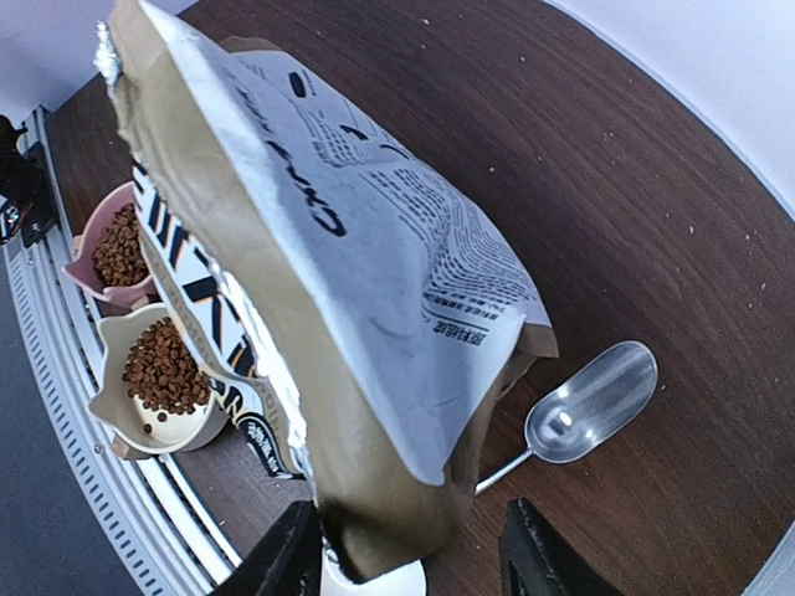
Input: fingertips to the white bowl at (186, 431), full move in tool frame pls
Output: Left: 185 millimeters / down: 143 millimeters / forward: 176 millimeters.
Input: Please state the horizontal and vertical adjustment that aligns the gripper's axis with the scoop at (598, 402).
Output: Right: 140 millimeters / down: 98 millimeters.
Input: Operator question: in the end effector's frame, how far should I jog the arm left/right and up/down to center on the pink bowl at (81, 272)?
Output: Left: 317 millimeters / down: 24 millimeters.
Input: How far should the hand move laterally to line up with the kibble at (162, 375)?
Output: Left: 204 millimeters.
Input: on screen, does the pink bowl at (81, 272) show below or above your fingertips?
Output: Above.
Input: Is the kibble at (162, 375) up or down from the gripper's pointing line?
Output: Down.
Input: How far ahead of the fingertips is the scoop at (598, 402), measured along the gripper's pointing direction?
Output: 163 millimeters.
